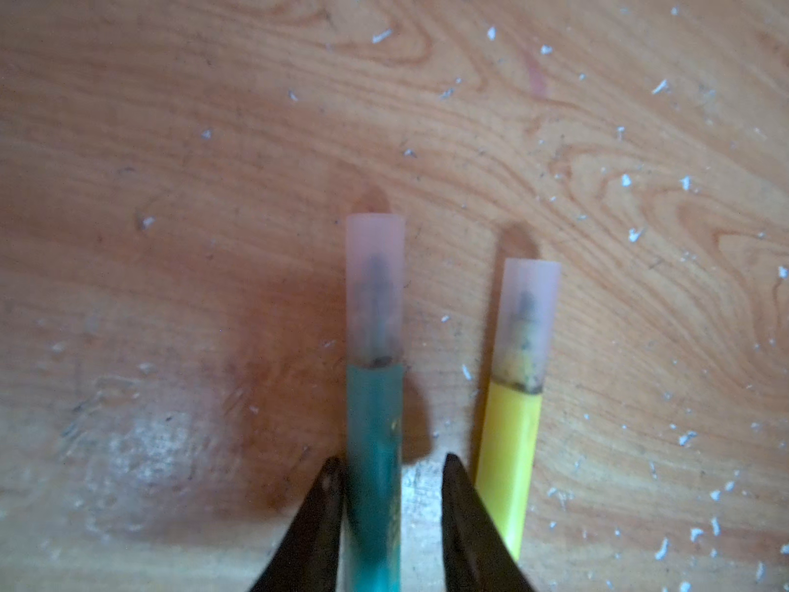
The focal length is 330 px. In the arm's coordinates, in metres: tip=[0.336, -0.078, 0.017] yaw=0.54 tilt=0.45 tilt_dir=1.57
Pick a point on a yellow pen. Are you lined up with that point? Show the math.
Yellow pen: pixel (511, 450)
Spot straight below the gripper: (382, 476)
Offset right in the picture ~ 0.037 m
Offset up in the picture ~ 0.006 m
Picture right, in the arm's axes = (cos(yaw), sin(yaw)) = (cos(0.54), sin(0.54)) = (0.858, 0.514)
Picture up, in the arm's axes = (-sin(yaw), cos(yaw)) = (-0.514, 0.858)
Move = offset right * picture right + offset up * picture up = 0.037 * (0.858, 0.514) + 0.006 * (-0.514, 0.858) = (0.029, 0.024) m
New position = tip + move = (0.336, -0.078) + (0.029, 0.024) = (0.365, -0.054) m
Length of the move = sqrt(0.029**2 + 0.024**2) = 0.038 m
Lined up (within 0.02 m)? 0.038 >= 0.02, so no
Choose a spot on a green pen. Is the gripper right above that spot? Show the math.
Green pen: pixel (373, 462)
Spot straight below the gripper: (382, 476)
Offset right in the picture ~ -0.004 m
Offset up in the picture ~ 0.008 m
Picture right, in the arm's axes = (cos(yaw), sin(yaw)) = (cos(0.54), sin(0.54)) = (0.858, 0.514)
Picture up, in the arm's axes = (-sin(yaw), cos(yaw)) = (-0.514, 0.858)
Move = offset right * picture right + offset up * picture up = -0.004 * (0.858, 0.514) + 0.008 * (-0.514, 0.858) = (-0.008, 0.005) m
New position = tip + move = (0.336, -0.078) + (-0.008, 0.005) = (0.328, -0.073) m
Length of the move = sqrt((-0.008)**2 + 0.005**2) = 0.009 m
Lined up (within 0.02 m)? 0.009 < 0.02, so yes
